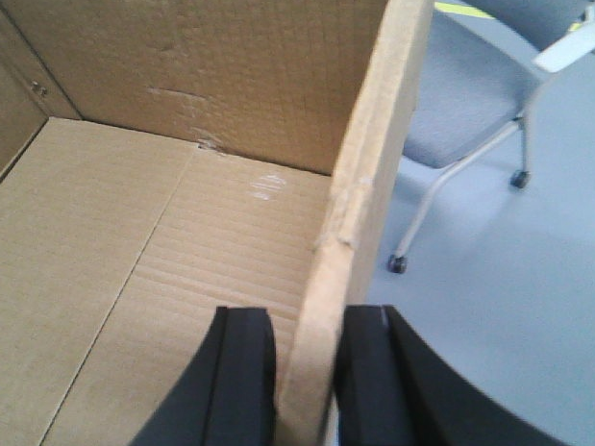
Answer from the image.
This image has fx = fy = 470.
From point x=443, y=326 to the chair at x=473, y=100 it is 47.6 cm.
Looking through the camera, the chair at x=473, y=100 is about 94.6 cm away.
Of point x=245, y=36 and point x=443, y=326, the one in front from the camera's view is point x=245, y=36.
Judging by eye, point x=520, y=367 is 98.7 cm from the camera.
The vector from point x=563, y=355 to point x=520, y=367 has a length of 9.6 cm.
